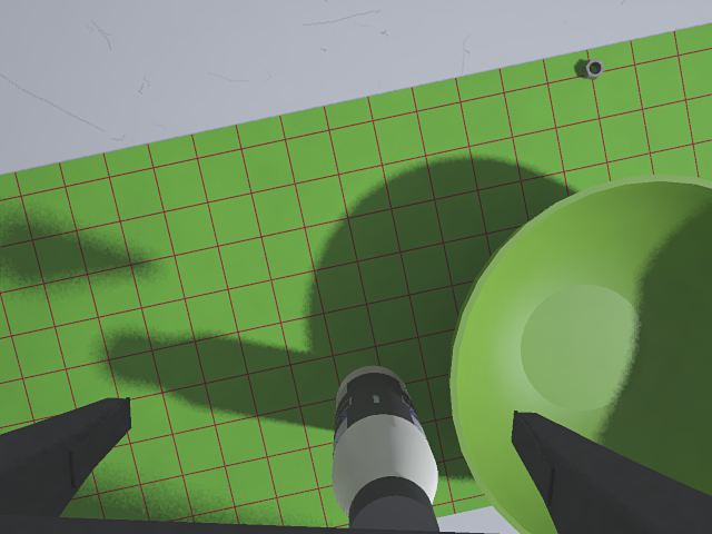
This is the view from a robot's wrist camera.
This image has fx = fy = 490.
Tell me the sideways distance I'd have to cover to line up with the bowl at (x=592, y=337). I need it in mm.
It comes to 147 mm right.

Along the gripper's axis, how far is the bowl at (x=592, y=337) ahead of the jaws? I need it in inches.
5.9 in in the pointing direction.

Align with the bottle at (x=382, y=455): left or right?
Right, judging by the image.

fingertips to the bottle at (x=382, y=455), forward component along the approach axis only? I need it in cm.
3.9 cm or so.

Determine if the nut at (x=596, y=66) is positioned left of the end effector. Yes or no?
No

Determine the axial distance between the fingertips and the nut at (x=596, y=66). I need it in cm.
17.1 cm from the fingertips.

